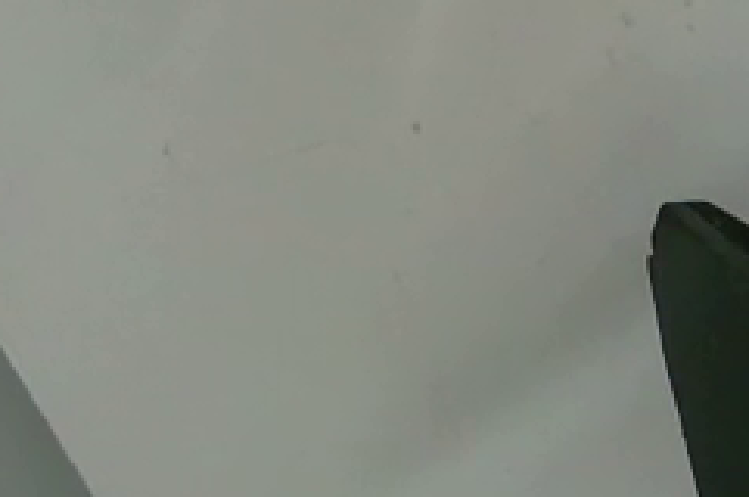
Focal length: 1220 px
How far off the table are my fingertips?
roughly 20.4 cm
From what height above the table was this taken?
roughly 30.8 cm
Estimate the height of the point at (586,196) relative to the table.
roughly 0.0 cm
